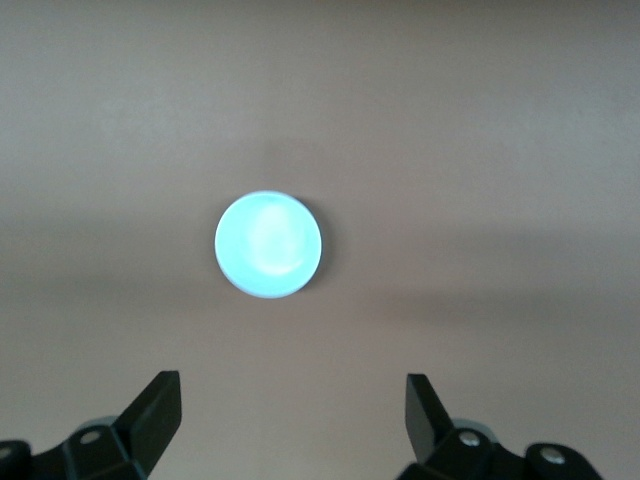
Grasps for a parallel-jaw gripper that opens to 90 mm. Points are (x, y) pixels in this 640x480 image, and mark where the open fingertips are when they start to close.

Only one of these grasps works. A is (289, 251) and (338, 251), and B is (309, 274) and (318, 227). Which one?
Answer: A

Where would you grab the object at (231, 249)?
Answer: [[212, 245], [259, 247]]

